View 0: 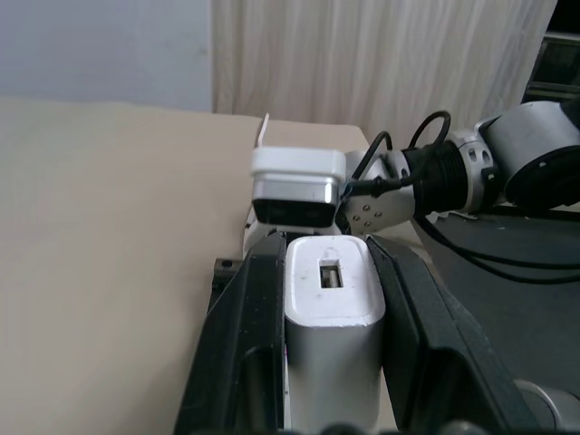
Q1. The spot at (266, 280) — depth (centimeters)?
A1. approx. 7cm

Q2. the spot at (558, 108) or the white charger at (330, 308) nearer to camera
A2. the white charger at (330, 308)

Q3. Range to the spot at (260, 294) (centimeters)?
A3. approx. 7cm

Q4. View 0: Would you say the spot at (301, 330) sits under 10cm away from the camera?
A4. yes

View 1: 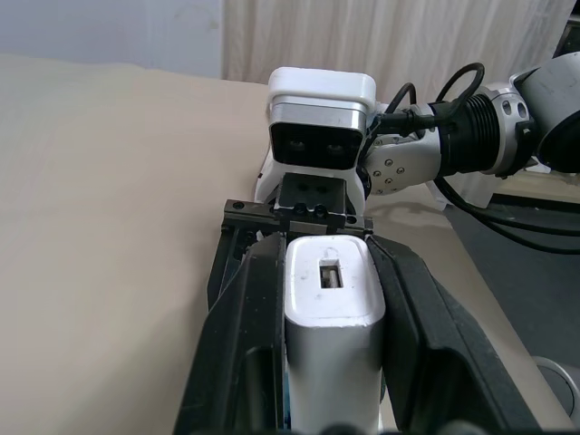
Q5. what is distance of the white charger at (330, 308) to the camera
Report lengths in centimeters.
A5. approx. 7cm

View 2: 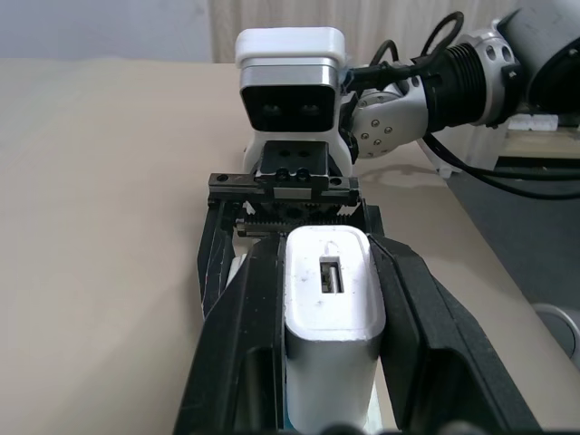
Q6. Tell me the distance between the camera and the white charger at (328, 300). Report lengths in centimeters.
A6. approx. 8cm

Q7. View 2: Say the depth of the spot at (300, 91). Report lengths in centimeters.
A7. approx. 15cm

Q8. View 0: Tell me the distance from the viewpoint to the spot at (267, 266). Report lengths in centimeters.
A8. approx. 8cm

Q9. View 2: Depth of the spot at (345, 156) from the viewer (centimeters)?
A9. approx. 21cm

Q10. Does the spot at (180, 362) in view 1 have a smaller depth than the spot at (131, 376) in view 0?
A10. yes

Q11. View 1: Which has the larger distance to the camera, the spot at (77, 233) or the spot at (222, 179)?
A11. the spot at (222, 179)

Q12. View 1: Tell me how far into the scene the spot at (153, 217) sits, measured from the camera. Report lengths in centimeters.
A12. approx. 26cm

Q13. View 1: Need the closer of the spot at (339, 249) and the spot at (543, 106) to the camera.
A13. the spot at (339, 249)

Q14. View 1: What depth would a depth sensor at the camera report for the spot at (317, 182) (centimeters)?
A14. approx. 19cm

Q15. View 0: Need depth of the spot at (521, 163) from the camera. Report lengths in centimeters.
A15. approx. 25cm

